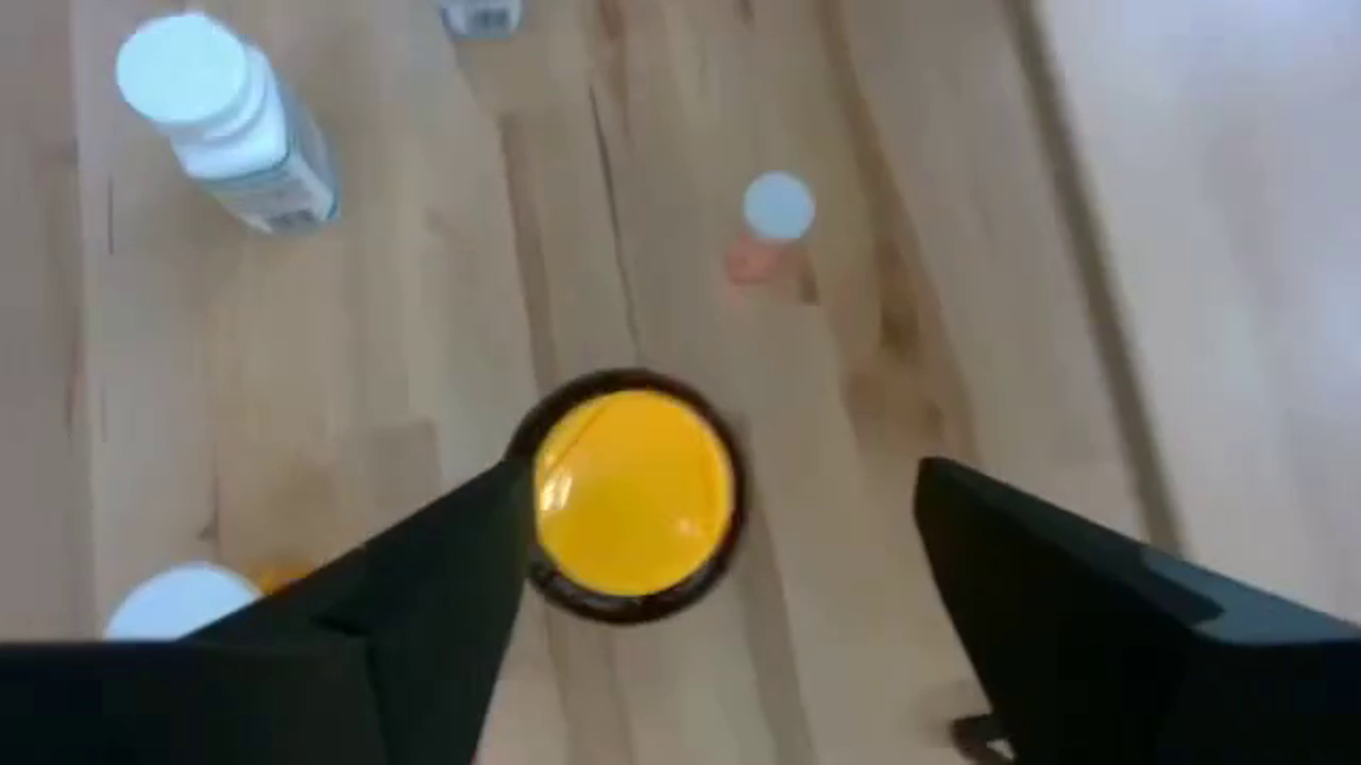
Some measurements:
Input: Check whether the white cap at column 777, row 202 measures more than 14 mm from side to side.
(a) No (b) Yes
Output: (b) Yes
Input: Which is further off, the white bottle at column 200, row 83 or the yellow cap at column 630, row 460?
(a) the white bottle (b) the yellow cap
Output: (a) the white bottle
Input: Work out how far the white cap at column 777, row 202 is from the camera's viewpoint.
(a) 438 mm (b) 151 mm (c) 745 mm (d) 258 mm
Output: (d) 258 mm
